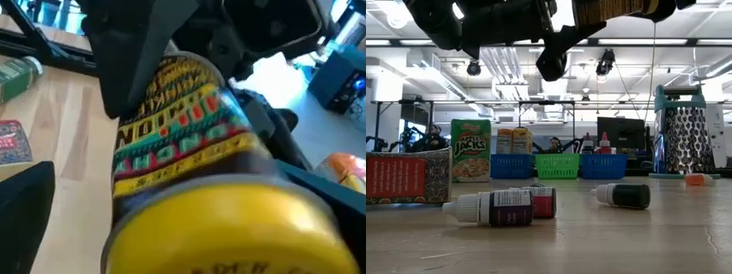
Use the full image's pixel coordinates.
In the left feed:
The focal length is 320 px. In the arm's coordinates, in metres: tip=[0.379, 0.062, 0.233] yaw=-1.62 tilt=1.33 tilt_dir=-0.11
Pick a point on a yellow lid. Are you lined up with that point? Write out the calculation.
Yellow lid: at (231, 232)
Spot straight below the gripper: (167, 178)
Offset right in the image ≈ -0.005 m (measured parallel to the ground, though from here the point appears right of the landing spot)
Offset up in the image ≈ -0.048 m
Image right, in the arm's axes = (cos(yaw), sin(yaw)) = (cos(-1.62), sin(-1.62)) = (-0.049, -0.999)
Image up, in the arm's axes = (-sin(yaw), cos(yaw)) = (0.999, -0.049)
Move = offset right × image right + offset up × image up = -0.005 × (-0.049, -0.999) + (-0.048) × (0.999, -0.049) = (-0.048, 0.007) m
Goal = tip + move = (0.379, 0.062) + (-0.048, 0.007) = (0.331, 0.069) m
Length of the move = √((-0.048)² + 0.007²) = 0.049 m
Lined up (within 0.02 m)? 0.049 ≥ 0.02, so no
